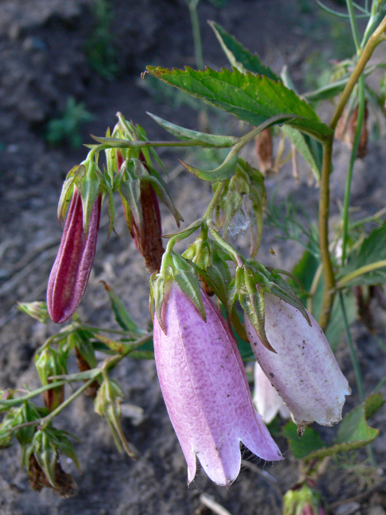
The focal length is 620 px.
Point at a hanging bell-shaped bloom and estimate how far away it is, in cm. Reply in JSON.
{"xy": [206, 389], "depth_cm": 14.5}
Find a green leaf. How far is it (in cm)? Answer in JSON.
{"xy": [245, 97], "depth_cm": 17.1}
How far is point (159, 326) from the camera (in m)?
0.148
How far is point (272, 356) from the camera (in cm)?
15.2
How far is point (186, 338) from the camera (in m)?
0.146
